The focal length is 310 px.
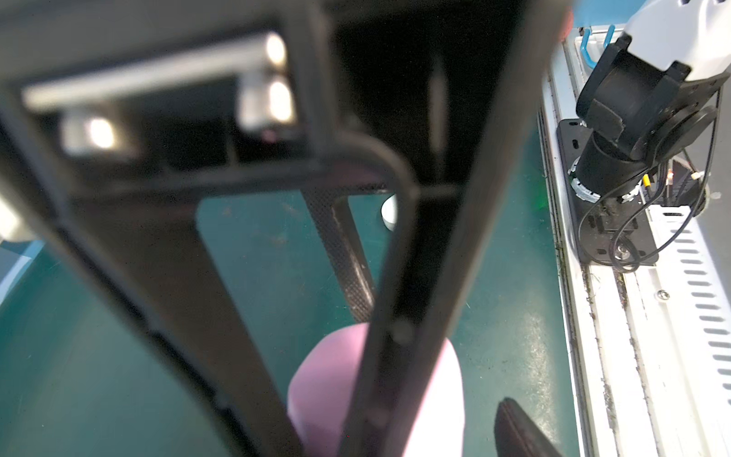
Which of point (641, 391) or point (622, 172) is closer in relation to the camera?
point (641, 391)

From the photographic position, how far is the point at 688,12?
0.640 feet

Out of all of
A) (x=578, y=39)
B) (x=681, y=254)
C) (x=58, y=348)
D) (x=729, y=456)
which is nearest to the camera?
(x=729, y=456)

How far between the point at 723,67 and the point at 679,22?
4.6 cm

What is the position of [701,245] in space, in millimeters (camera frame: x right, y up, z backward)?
(348, -16, -292)

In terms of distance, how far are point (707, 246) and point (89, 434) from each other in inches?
25.83

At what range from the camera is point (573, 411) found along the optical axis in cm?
24.9

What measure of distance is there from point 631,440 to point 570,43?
508mm

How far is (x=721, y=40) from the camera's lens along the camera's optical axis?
7.52 inches

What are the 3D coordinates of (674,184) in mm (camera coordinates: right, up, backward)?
(334, 44, -308)

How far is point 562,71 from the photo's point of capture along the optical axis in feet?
1.48

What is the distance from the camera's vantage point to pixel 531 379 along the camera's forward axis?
26.7cm

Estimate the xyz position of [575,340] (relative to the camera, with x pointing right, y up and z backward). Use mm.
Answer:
(200, -100, -275)

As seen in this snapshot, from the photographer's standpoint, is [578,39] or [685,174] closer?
[685,174]

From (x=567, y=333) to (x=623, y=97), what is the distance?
0.20 m

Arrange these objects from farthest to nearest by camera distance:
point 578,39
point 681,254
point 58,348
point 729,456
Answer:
point 578,39, point 58,348, point 681,254, point 729,456

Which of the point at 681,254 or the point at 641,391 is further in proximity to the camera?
the point at 681,254

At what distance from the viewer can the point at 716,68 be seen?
0.20m

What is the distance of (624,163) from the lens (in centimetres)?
27.6

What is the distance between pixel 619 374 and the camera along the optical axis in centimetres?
25.3

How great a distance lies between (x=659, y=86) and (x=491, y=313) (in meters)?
0.22

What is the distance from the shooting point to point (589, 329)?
277 millimetres

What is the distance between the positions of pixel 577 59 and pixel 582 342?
40.3 centimetres
